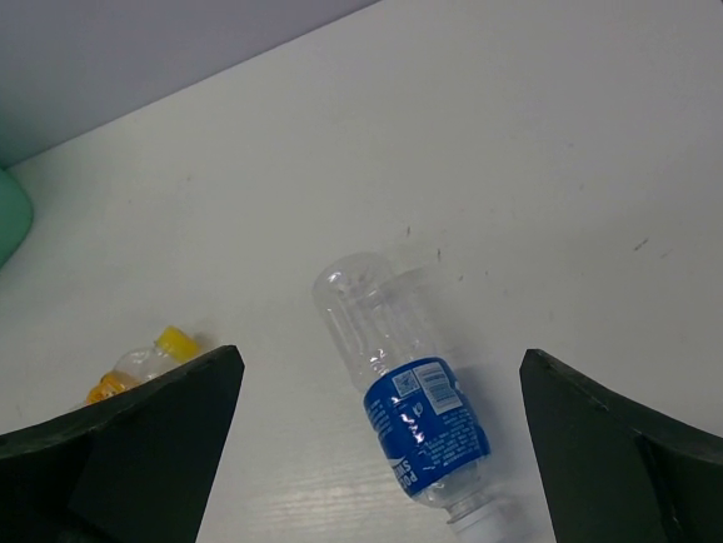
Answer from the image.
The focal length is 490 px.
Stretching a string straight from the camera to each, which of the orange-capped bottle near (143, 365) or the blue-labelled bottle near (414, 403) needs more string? the orange-capped bottle
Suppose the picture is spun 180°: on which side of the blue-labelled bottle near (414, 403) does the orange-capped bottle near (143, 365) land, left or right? right
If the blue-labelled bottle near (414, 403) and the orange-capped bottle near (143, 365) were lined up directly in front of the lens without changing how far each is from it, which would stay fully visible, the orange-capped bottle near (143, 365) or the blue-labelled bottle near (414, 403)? the blue-labelled bottle
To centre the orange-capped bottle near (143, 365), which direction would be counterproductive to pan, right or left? right
